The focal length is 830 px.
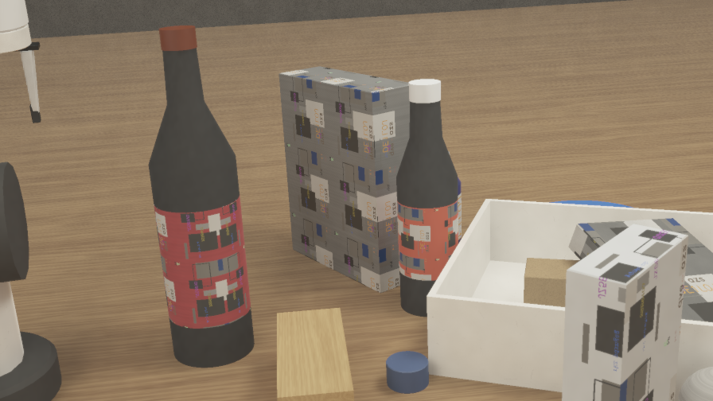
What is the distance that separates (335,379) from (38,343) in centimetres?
29.0

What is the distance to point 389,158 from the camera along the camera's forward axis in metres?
0.852

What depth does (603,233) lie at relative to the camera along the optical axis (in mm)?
791

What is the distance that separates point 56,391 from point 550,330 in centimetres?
42.3

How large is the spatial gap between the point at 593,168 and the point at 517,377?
648 millimetres

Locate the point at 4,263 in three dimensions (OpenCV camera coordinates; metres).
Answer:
(-0.274, 0.049, 0.648)

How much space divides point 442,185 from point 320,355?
213 millimetres

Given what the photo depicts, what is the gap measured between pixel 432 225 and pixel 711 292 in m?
0.255

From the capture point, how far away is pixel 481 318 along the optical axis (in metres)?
0.693

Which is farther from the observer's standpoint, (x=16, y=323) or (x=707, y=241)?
(x=707, y=241)

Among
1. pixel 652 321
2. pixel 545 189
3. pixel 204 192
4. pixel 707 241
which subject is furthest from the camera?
pixel 545 189

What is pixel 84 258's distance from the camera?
3.358ft

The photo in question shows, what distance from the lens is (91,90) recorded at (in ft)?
6.911

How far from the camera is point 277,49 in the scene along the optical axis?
2.613 meters

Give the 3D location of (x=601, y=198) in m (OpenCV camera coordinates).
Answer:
(0.335, -0.003, 1.140)

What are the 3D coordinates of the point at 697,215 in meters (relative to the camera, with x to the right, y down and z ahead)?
(0.351, 0.015, 0.857)

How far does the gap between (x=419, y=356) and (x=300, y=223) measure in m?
0.317

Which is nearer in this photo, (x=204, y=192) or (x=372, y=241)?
(x=204, y=192)

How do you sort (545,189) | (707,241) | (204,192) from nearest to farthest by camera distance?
(204,192) < (707,241) < (545,189)

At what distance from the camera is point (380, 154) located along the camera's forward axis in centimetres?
84.3

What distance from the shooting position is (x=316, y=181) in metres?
0.937

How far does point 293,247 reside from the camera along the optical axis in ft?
3.331
